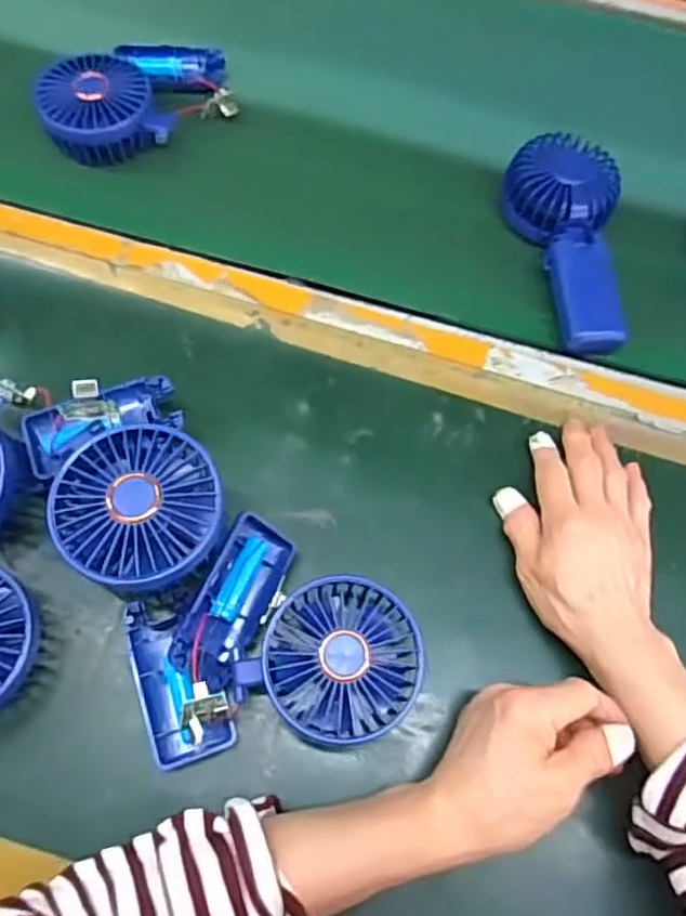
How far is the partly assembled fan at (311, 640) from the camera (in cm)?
39.6
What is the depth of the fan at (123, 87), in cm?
57.4
